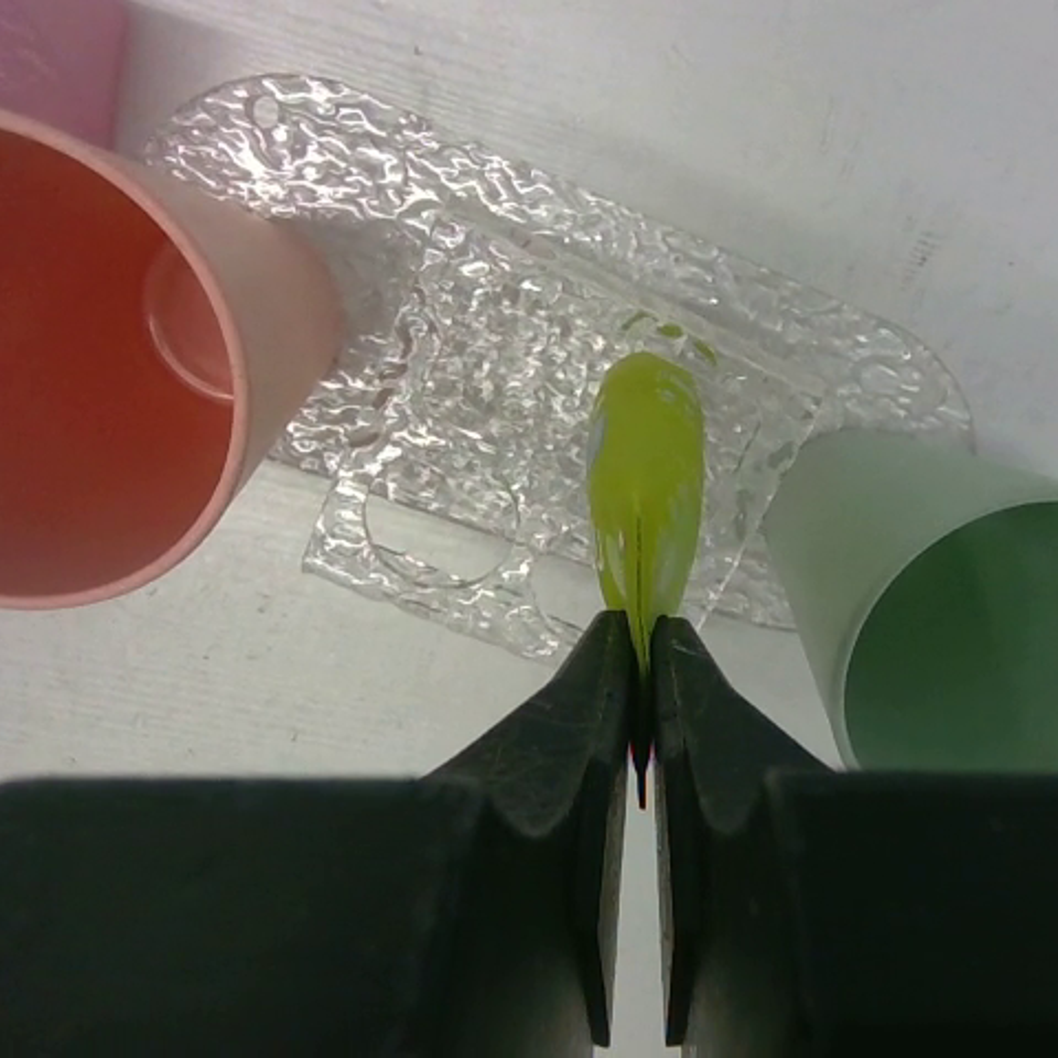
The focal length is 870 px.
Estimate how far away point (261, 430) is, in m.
0.165
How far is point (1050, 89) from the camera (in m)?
0.274
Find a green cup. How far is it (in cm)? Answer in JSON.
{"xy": [1001, 618], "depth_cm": 25.7}
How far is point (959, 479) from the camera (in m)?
0.201
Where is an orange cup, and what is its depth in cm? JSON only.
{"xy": [148, 329], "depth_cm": 26.2}
